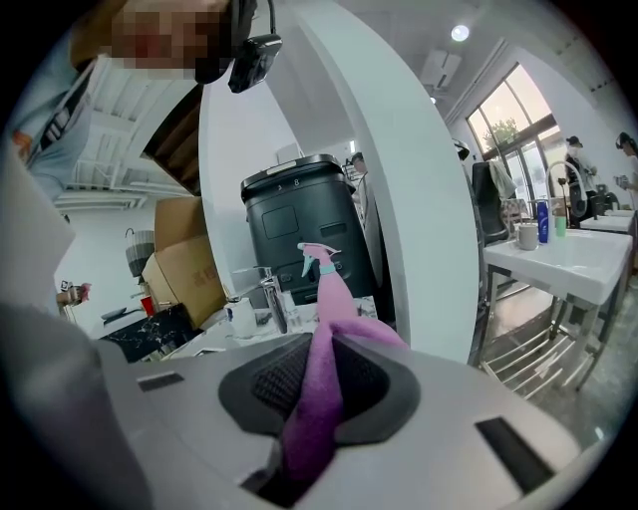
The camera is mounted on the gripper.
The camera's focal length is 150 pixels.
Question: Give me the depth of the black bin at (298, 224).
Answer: 63.3 centimetres

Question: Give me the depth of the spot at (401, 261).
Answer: 33.8 centimetres

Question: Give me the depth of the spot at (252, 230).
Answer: 69.2 centimetres

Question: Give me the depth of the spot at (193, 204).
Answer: 66.1 centimetres

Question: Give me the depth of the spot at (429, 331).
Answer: 32.9 centimetres

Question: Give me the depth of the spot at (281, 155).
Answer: 159.1 centimetres

